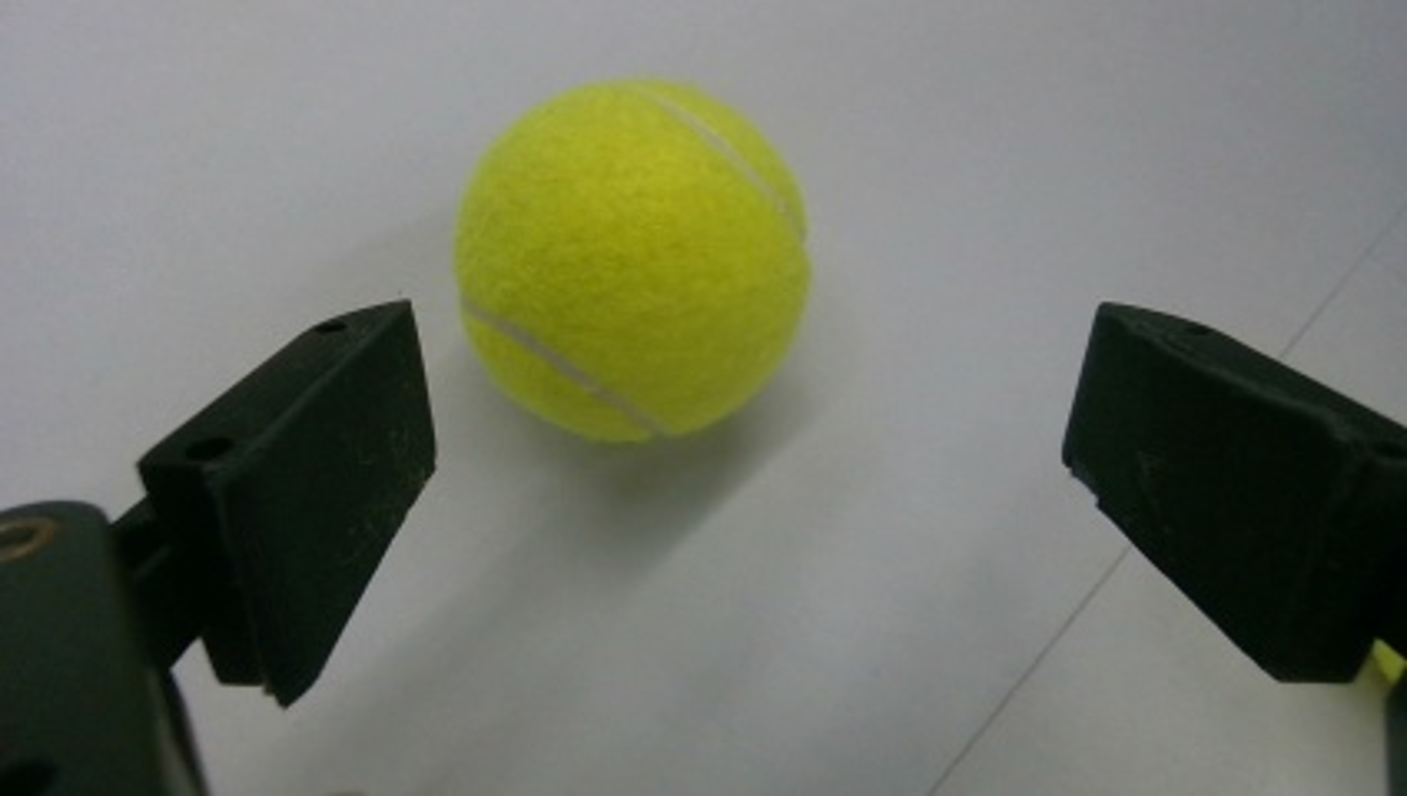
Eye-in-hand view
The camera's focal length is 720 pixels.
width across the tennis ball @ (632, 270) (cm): 6
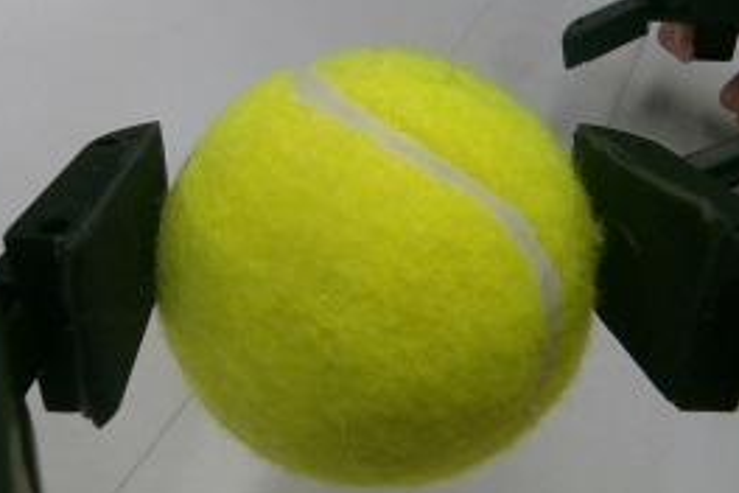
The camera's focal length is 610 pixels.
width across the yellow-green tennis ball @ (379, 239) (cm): 7
